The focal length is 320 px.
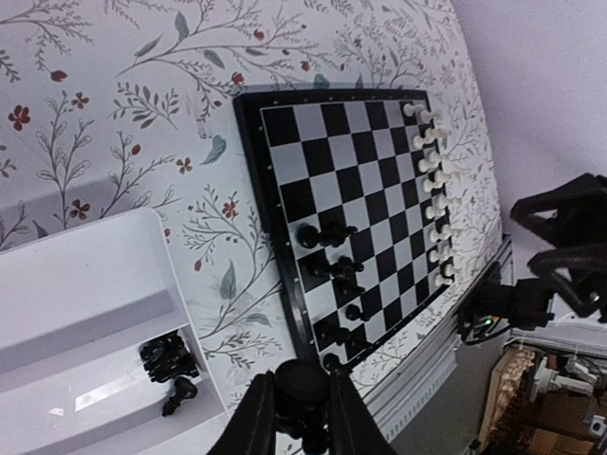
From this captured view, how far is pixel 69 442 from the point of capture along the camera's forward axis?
0.161 metres

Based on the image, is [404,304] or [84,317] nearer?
[84,317]

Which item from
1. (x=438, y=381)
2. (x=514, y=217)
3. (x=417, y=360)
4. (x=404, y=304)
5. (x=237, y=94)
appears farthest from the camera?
(x=438, y=381)

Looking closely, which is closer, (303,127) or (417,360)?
(303,127)

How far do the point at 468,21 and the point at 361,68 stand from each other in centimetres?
42.1

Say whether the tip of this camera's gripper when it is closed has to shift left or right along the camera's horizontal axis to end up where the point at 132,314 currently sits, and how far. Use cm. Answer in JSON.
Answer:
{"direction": "left", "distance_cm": 11.9}

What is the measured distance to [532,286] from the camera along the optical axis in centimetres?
44.5

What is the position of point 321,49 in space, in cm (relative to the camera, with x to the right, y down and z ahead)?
(2.1, -17.9, 30.2)

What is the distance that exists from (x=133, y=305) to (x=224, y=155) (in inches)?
5.20

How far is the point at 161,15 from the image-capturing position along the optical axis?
20.4 cm

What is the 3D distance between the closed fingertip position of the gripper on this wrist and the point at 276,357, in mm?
198

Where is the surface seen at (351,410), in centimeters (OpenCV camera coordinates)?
(1.2, 4.6, 7.0)

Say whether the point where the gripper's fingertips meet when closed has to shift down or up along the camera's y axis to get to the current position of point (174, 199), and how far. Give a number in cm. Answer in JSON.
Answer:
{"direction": "up", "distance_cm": 6.9}

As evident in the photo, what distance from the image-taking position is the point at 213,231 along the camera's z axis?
242 mm

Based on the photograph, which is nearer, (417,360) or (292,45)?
(292,45)

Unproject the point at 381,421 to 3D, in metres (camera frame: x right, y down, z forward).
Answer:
(0.109, 0.269, 0.373)

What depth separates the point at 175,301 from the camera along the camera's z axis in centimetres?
20.6

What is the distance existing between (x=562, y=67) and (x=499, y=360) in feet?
2.279

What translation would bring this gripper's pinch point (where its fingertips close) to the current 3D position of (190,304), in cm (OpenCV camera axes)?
(-8.4, 1.0, 13.7)

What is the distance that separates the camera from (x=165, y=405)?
20.7 centimetres

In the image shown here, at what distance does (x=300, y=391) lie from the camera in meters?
0.082

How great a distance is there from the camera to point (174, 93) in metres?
0.217

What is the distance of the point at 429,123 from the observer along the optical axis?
1.292 feet

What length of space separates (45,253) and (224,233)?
13.5 centimetres

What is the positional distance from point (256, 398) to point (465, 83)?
621 mm

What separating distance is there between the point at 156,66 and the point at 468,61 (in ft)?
1.919

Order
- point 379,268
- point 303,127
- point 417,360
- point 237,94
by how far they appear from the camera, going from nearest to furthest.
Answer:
point 237,94
point 303,127
point 379,268
point 417,360
